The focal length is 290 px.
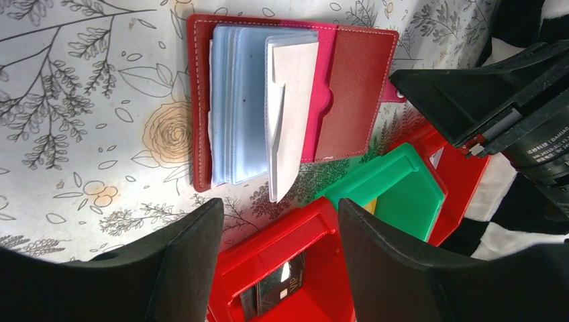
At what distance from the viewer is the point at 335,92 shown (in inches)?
8.30

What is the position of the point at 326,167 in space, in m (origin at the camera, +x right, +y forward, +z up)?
(0.039, 0.278, -0.003)

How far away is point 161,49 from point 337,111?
5.15 inches

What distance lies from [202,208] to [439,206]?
259mm

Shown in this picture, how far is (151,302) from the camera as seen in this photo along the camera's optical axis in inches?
2.71

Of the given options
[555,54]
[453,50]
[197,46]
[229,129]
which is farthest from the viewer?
[453,50]

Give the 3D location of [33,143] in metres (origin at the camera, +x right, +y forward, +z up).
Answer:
(-0.110, 0.124, 0.009)

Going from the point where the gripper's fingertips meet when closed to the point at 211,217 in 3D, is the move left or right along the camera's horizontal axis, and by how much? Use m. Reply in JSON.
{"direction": "left", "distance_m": 0.029}

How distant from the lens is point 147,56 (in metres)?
0.137

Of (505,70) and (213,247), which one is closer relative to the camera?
(213,247)

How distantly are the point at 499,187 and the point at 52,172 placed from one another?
488 millimetres

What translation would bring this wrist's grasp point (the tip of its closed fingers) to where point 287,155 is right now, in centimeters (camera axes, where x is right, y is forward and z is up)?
(0.3, 3.0, 2.4)

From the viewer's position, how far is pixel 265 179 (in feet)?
0.755

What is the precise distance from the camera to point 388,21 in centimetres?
23.7

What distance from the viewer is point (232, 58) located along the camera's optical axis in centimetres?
14.8

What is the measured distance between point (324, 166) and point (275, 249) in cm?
9.6

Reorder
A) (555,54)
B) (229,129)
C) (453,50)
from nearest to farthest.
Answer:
(229,129) < (555,54) < (453,50)

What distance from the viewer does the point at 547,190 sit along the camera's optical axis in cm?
23.9

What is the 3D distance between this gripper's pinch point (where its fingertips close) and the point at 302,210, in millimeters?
90

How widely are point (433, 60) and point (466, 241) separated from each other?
324mm

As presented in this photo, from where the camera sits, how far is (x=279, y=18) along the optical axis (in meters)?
0.172

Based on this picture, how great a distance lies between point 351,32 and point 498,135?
0.141 meters

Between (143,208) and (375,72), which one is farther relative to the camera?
(375,72)

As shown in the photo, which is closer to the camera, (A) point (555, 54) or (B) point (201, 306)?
(B) point (201, 306)

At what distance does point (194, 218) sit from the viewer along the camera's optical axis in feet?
0.364

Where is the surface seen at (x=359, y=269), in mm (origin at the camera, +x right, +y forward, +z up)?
(28, 109, -40)

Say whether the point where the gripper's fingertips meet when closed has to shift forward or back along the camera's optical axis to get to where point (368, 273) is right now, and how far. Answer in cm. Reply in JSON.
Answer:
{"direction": "back", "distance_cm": 5.1}
